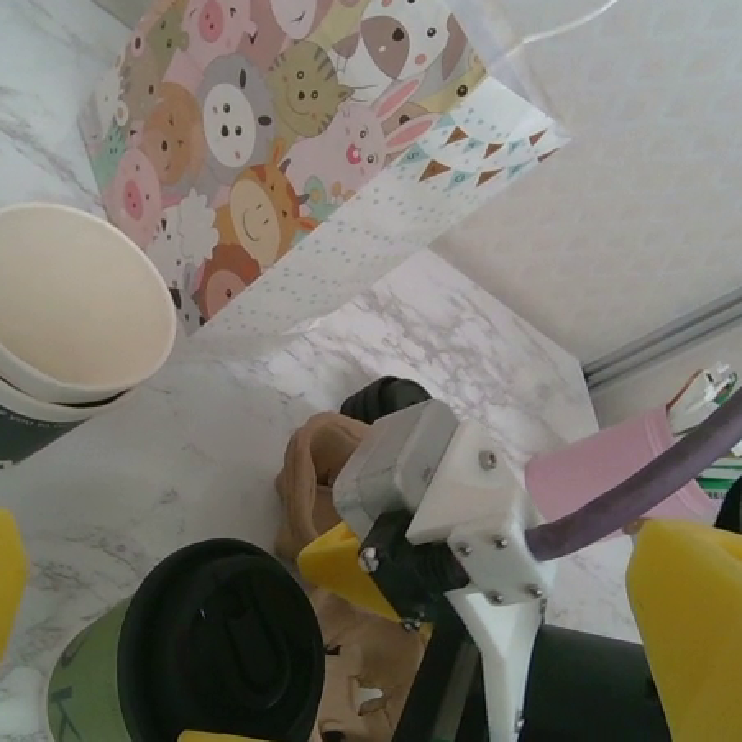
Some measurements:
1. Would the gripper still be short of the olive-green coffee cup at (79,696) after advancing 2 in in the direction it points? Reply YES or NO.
YES.
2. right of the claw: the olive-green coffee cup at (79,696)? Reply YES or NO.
NO.
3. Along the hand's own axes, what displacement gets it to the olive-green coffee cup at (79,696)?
3.8 in to the left, 6.7 in down, 3.1 in forward.
